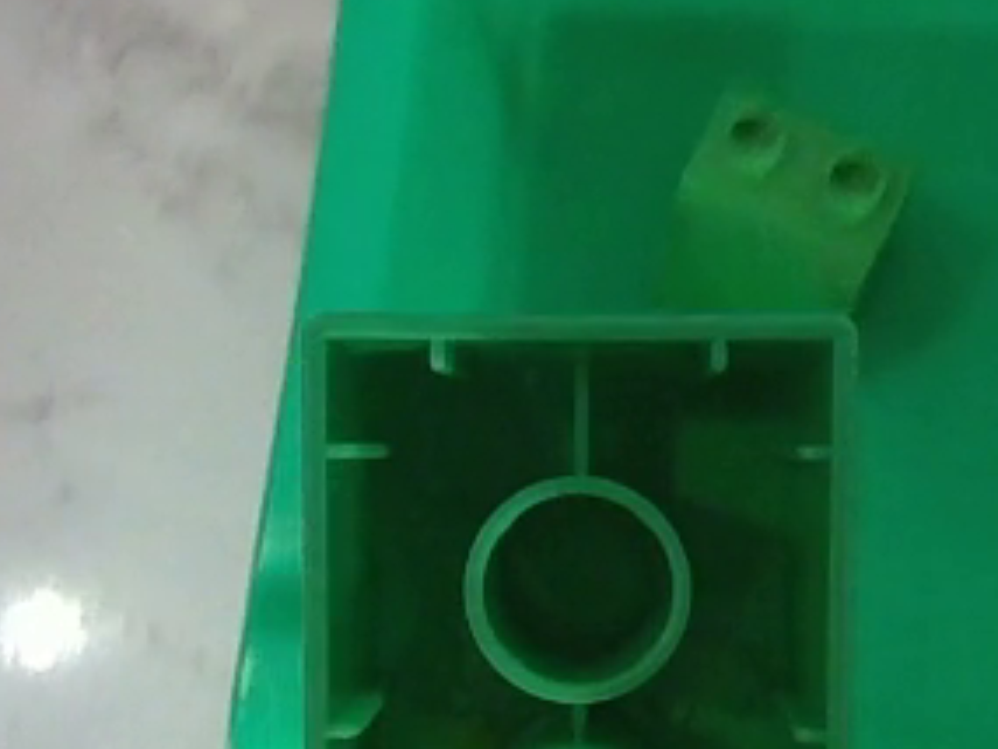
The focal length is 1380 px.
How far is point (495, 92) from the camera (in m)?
0.22
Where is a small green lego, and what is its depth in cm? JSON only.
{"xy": [789, 208], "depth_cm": 20.4}
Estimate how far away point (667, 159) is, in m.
0.24
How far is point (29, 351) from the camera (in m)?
0.25
